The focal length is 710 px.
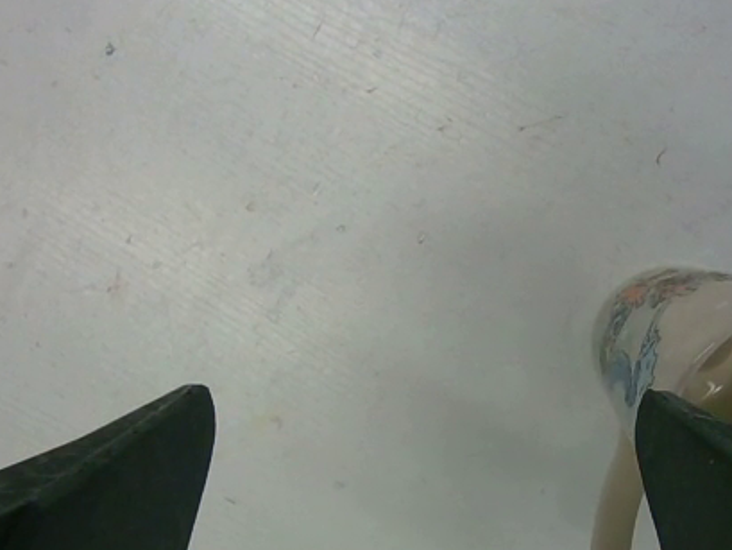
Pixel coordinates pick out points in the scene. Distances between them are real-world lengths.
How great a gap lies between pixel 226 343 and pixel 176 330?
2.5 cm

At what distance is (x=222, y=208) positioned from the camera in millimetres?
341

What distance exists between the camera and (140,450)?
11.4 centimetres

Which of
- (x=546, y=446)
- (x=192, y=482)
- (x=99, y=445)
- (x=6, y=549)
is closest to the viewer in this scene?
(x=6, y=549)

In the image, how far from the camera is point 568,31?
1.024 ft

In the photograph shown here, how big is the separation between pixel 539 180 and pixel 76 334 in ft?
0.773

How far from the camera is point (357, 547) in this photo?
358 mm

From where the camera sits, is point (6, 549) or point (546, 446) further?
point (546, 446)

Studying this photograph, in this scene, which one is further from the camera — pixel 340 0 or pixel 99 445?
pixel 340 0

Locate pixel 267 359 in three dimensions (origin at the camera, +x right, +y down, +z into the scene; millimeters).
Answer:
(-47, 41, 349)

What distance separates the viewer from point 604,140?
1.039ft

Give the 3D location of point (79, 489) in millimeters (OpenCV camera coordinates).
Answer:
(-37, 28, 95)

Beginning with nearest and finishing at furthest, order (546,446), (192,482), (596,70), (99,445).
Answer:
1. (99,445)
2. (192,482)
3. (596,70)
4. (546,446)

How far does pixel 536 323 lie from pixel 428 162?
0.300ft

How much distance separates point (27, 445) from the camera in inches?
14.54

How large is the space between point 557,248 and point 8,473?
0.881 feet

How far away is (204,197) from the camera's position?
34.1 centimetres

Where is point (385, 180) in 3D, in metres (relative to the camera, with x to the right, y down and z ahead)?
(0.010, -0.044, 0.330)

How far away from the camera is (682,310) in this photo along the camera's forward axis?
228 millimetres

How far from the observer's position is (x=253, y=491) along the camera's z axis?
14.16 inches

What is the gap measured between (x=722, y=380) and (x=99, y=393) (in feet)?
1.001

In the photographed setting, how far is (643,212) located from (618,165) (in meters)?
0.025

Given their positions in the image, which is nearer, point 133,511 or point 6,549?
point 6,549
